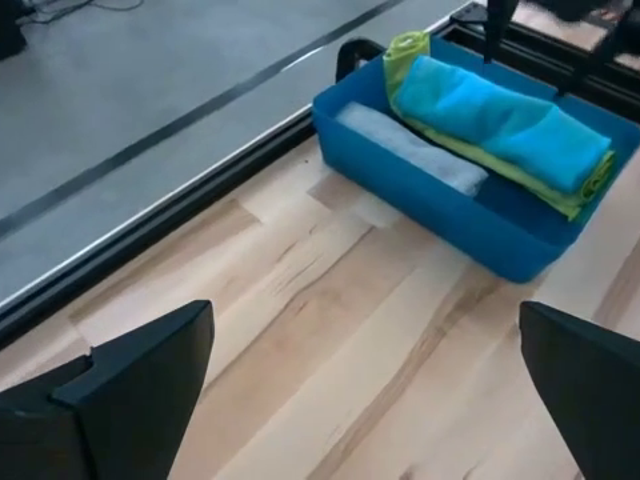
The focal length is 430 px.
Which direction, right or left, would you tug the turquoise towel @ (515, 124) to get it farther from the middle of the image?
a. right
b. left
Answer: a
Would the turquoise towel @ (515, 124) sit on the left once the photo is rotated through 180 degrees?
a. no
b. yes
Answer: b
